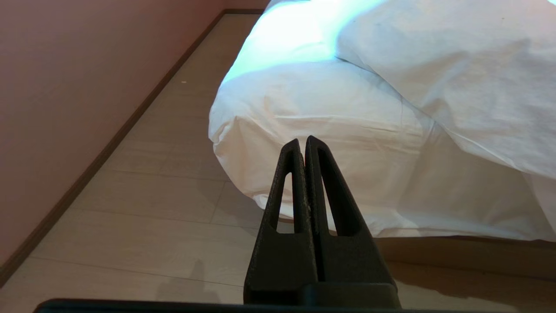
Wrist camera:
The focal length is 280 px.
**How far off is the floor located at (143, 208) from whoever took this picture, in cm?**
101.5

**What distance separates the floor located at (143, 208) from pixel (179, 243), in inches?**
8.2

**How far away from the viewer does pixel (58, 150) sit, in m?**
0.964

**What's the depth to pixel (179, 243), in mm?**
928

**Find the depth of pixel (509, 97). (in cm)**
37.8

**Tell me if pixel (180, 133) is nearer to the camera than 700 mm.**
no

